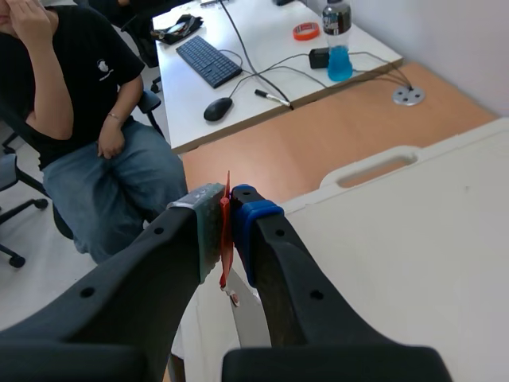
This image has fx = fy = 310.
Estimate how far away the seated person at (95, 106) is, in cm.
107.1
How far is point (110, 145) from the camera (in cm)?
107.4
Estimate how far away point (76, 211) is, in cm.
103.7
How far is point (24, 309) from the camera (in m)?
1.483
